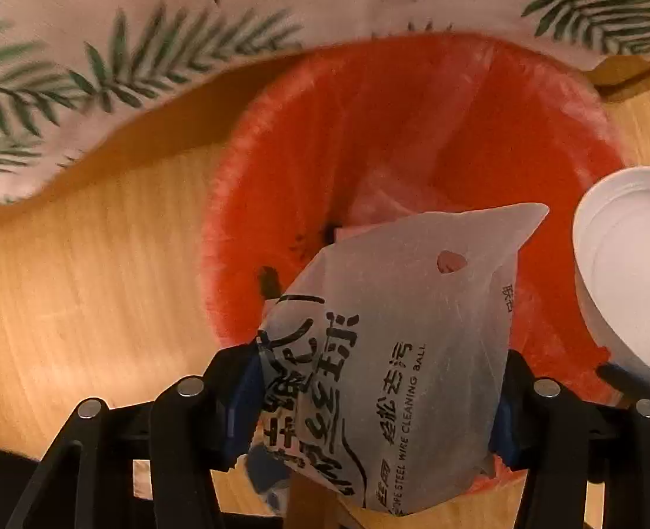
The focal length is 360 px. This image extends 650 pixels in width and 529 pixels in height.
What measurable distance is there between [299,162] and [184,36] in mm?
126

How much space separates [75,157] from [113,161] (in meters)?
0.341

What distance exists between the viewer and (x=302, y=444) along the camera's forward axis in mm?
99

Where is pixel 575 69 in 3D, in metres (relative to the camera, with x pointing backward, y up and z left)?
(-0.161, 0.119, -0.153)

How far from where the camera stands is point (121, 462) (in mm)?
67

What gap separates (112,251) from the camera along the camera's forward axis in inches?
19.31

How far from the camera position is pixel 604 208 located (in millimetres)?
106

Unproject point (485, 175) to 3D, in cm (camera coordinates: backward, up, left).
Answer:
(-31.1, 8.3, -15.1)

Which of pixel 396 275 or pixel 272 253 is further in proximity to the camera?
pixel 272 253

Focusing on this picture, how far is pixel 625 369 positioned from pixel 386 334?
7.8cm

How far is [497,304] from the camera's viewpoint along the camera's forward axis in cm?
7.8

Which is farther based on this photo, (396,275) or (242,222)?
(242,222)

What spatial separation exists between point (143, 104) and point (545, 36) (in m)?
0.210

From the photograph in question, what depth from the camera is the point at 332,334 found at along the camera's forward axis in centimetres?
9.6

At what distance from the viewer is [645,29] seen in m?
0.095

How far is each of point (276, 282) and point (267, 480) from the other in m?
0.370

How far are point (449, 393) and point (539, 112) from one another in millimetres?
206

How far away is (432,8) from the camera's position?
0.123m

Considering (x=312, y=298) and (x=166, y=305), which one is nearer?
(x=312, y=298)

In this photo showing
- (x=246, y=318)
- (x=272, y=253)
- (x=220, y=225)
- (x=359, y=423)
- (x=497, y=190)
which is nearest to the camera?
(x=359, y=423)

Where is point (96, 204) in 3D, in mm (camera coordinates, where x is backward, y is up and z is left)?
(-483, 83, 363)

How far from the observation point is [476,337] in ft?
0.257

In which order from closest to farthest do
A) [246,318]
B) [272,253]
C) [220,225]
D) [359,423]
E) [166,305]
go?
[359,423], [220,225], [246,318], [272,253], [166,305]
